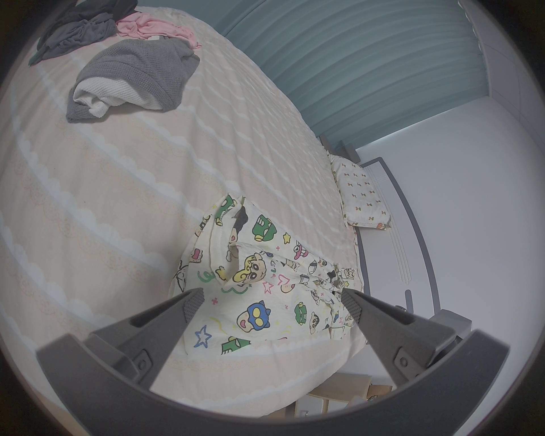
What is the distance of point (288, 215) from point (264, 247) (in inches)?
5.08

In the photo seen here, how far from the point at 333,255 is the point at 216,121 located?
20.84 inches

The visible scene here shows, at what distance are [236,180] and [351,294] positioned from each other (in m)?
0.231

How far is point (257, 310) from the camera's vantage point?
0.178 m

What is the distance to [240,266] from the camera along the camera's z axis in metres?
0.156

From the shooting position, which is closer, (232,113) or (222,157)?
(222,157)

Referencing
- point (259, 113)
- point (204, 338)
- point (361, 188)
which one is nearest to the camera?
point (204, 338)

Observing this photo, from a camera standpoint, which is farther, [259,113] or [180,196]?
[259,113]

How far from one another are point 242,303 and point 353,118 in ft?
5.792

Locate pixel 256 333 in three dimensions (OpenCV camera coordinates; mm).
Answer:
(-20, 152, 162)

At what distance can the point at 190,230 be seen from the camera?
165mm

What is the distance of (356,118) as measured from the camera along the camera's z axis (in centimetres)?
120.4

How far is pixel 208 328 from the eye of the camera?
0.406 feet

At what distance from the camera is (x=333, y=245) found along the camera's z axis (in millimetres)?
523

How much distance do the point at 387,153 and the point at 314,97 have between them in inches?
34.93

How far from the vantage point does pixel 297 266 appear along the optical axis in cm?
26.6

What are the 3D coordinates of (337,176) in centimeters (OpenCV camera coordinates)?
(49.1, -31.2, 102.9)

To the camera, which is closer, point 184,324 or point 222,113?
point 184,324

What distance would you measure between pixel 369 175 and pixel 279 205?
1.282 metres

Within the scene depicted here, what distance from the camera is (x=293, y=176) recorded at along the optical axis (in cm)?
44.3

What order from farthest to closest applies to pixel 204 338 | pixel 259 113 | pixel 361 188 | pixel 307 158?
pixel 361 188, pixel 307 158, pixel 259 113, pixel 204 338

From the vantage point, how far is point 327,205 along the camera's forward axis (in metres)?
0.623

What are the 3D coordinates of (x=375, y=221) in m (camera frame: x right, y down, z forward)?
(0.701, 0.025, 0.873)
